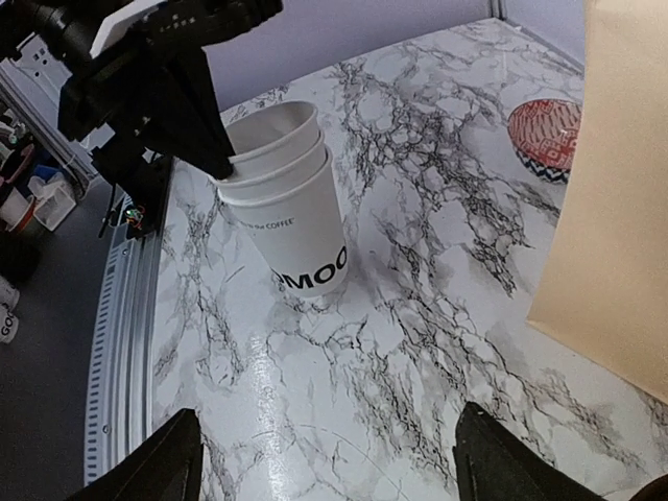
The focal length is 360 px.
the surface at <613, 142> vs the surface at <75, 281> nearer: the surface at <613, 142>
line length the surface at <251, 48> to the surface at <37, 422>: 75.8 centimetres
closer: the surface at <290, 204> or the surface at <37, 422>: the surface at <290, 204>
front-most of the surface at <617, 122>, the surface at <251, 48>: the surface at <617, 122>
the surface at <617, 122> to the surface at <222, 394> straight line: 36.1 centimetres
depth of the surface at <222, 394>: 32.4 centimetres
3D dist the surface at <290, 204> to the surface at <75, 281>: 51.4 centimetres
